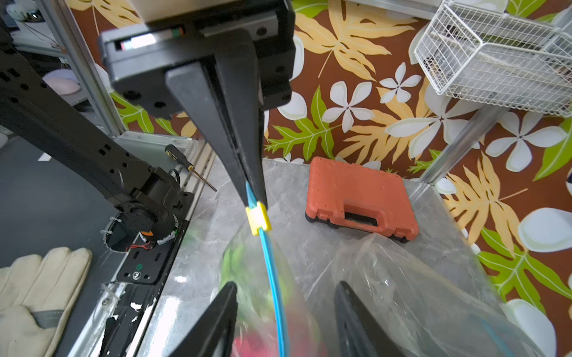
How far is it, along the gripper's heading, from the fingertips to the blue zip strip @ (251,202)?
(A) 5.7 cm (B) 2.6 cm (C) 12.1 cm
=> B
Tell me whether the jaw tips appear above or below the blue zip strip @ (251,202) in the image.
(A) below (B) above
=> A
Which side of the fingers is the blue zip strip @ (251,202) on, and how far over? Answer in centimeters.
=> Left 1.9 cm.
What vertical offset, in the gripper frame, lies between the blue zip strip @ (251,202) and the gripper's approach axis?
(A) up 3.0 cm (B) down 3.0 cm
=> A
